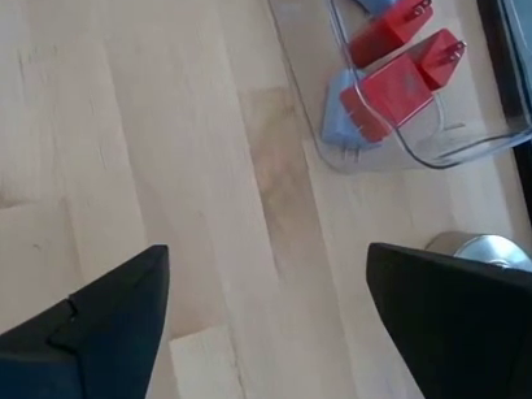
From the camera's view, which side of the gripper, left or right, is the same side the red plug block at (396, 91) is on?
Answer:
right
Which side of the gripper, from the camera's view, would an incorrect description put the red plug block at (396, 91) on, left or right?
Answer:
left
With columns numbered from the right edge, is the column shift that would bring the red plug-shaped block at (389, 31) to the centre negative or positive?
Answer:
positive
